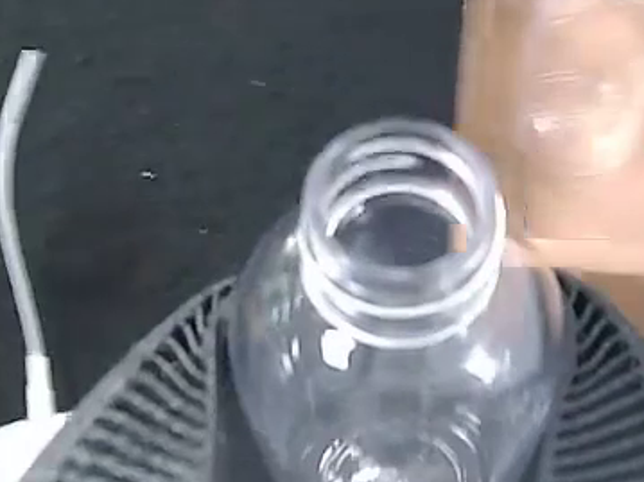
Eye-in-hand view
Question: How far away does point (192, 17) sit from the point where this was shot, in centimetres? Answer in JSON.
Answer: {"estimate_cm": 26.7}

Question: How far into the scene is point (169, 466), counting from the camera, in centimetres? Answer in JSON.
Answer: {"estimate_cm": 9.8}

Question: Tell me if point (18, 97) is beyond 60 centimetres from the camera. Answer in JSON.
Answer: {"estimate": false}

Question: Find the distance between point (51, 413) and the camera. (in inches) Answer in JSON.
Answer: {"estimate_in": 8.7}

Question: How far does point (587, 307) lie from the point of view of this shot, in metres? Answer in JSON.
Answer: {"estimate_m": 0.115}

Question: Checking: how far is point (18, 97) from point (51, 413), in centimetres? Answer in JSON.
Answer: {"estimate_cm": 10.1}

